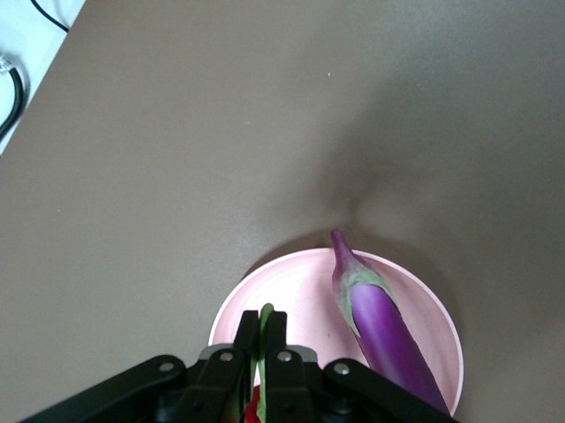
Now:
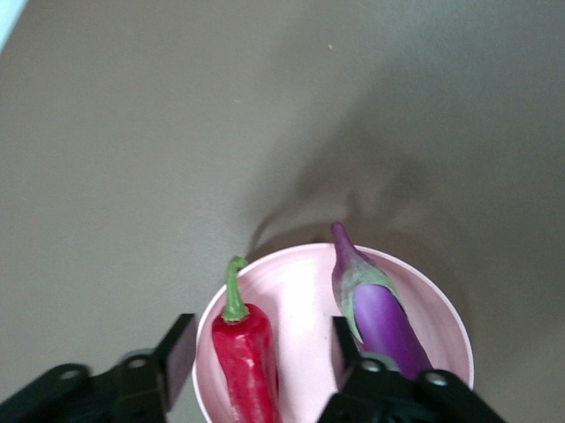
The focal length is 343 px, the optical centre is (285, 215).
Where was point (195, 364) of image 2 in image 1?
hidden
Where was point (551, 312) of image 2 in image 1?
[535, 311]
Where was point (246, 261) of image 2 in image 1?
[256, 265]
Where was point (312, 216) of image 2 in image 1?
[315, 224]
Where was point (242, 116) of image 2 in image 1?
[251, 136]
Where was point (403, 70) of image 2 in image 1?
[395, 94]
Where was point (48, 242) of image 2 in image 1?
[79, 249]
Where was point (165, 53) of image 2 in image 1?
[184, 81]
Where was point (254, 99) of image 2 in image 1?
[262, 120]
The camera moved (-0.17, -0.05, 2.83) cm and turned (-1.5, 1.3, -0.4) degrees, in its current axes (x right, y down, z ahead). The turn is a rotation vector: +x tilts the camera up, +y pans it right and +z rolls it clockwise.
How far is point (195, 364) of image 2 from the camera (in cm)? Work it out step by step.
In image 1: hidden, so can't triangulate
Depth ≈ 24.7 cm
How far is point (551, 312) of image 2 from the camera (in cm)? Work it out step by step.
In image 1: (535, 311)
Lens distortion: small
Corrected for the turn = (535, 311) rotated by (1.5, -1.3, 0.4) degrees = (521, 302)
Disparity in x = 521 - 551 = -30 px
Pixels from centre = 521 - 285 = 236 px
Depth = (focal length · move right - pixels from centre · move ahead) / disparity = (343 · (-0.17) - 236 · 2.83) / (-30) = (-58.31 - 667.88) / (-30) = -726.19 / (-30) = 24.2 cm
